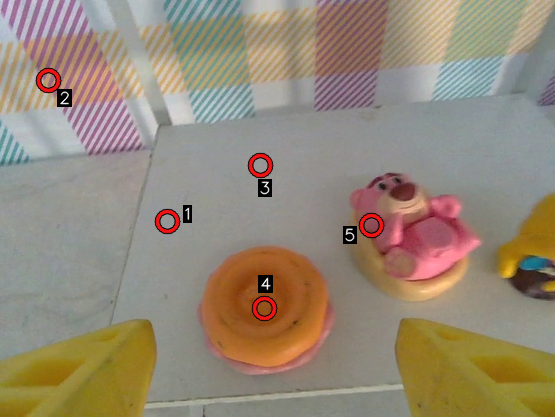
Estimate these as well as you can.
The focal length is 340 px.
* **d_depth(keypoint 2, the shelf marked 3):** 0.200 m.
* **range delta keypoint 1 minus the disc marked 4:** 0.055 m.
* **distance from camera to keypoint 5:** 0.162 m.
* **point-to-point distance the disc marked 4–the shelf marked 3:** 0.109 m.
